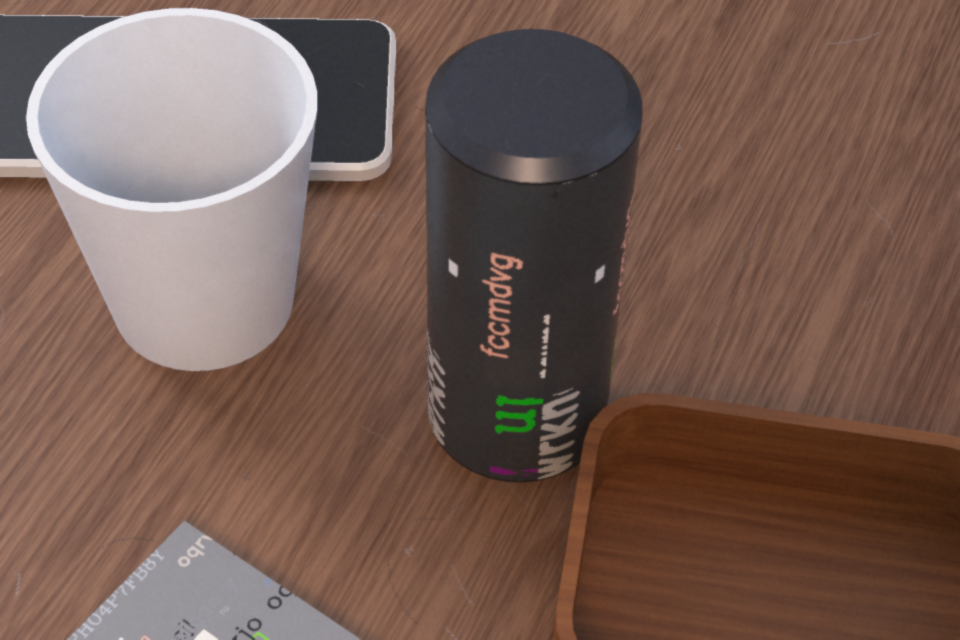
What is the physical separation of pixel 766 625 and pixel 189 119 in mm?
228

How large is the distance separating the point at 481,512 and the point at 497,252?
0.10 m

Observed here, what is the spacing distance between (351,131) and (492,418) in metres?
0.15

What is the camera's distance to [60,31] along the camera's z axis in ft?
2.08

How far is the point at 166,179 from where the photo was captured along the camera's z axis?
0.56 meters

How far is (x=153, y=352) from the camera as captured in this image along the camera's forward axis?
21.55 inches

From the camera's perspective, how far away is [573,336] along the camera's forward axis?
1.559ft

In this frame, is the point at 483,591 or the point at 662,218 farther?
the point at 662,218

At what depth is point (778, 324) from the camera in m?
0.57

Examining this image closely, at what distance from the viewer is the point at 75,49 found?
516mm

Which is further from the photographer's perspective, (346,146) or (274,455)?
(346,146)

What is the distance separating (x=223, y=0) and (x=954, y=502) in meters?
0.32

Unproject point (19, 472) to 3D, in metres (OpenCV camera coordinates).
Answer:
(-0.134, 0.044, 0.527)

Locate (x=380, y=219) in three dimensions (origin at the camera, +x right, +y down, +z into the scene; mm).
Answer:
(-32, -33, 592)

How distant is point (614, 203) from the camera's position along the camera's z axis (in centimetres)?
44.4

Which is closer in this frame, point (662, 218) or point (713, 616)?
point (713, 616)

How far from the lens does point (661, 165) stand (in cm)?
60.9
